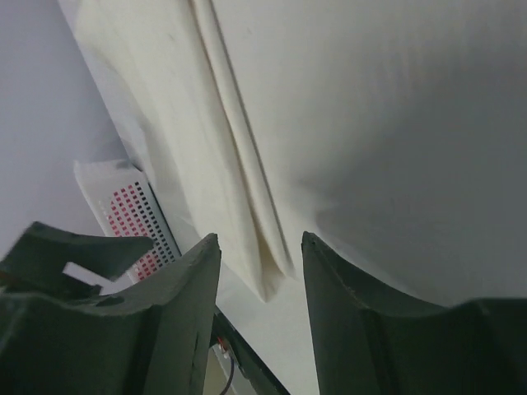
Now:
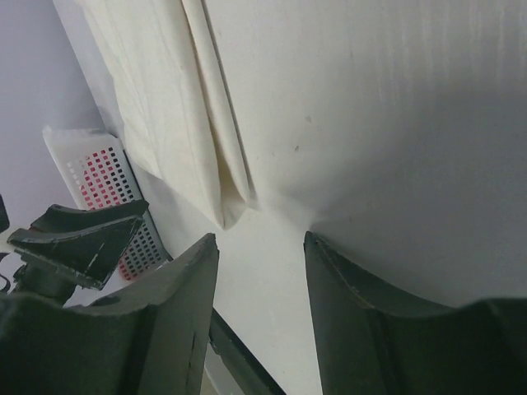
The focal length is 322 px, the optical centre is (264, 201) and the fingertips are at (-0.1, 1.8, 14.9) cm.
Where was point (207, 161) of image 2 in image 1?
[249, 244]
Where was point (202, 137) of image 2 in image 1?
[244, 224]
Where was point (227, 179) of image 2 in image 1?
[268, 255]
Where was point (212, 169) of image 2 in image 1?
[255, 247]
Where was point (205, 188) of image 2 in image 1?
[249, 263]
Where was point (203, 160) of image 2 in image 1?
[246, 242]
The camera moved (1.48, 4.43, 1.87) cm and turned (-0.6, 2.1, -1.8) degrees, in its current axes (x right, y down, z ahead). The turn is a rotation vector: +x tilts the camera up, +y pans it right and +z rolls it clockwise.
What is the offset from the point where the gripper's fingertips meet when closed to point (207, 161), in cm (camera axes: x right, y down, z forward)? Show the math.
Match in image 1: (249, 244)
Lens distortion: small
Without the rotation = (249, 244) rotated by (0.6, -2.1, 1.8) degrees = (236, 240)
Shift in y = 240 − 161 = 79 px
Pixels from centre = 240 − 201 = 39 px
Depth = (focal length × move down − pixels from centre × move ahead) / shift = (322 × 4.43 − 39 × 1.87) / 79 = (1426.46 − 72.93) / 79 = 1353.53 / 79 = 17.1 cm
Right of the camera = (x − centre x) × depth / focal length = (207 − 264) × 17.1 / 322 = -3.0 cm
Down from the camera = (y − centre y) × depth / focal length = (161 − 201) × 17.1 / 322 = -2.1 cm
Offset = (right, down, depth) − fingertips = (-3.0, -2.1, 17.1) − (-0.1, 1.8, 14.9) = (-2.9, -3.9, 2.2) cm
Between the fingers? no
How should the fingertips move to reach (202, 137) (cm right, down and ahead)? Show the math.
Match in image 1: (244, 224)
Lens distortion: small
Without the rotation = (244, 224) rotated by (0.6, -2.1, 1.8) degrees = (231, 220)
Shift in y = 220 − 137 = 83 px
Pixels from centre = 220 − 201 = 19 px
Depth = (focal length × move down − pixels from centre × move ahead) / shift = (322 × 4.43 − 19 × 1.87) / 83 = (1426.46 − 35.53) / 83 = 1390.93 / 83 = 16.8 cm
Right of the camera = (x − centre x) × depth / focal length = (202 − 264) × 16.8 / 322 = -3.2 cm
Down from the camera = (y − centre y) × depth / focal length = (137 − 201) × 16.8 / 322 = -3.3 cm
Offset = (right, down, depth) − fingertips = (-3.2, -3.3, 16.8) − (-0.1, 1.8, 14.9) = (-3.1, -5.1, 1.9) cm
Between the fingers? no
